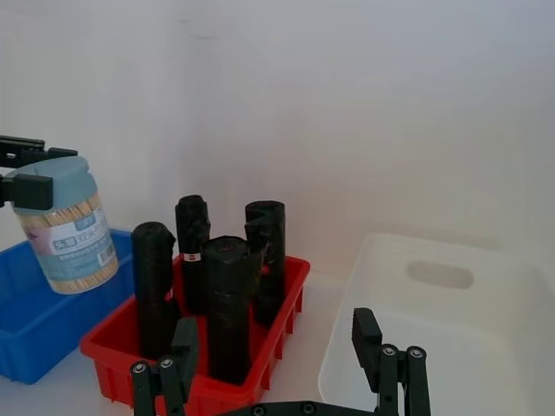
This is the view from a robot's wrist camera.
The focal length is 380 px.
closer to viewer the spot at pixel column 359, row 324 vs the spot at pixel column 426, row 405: spot at pixel column 426, row 405
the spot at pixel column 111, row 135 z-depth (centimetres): 66.5
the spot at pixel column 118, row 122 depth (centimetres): 65.1
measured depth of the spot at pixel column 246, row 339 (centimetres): 38.1
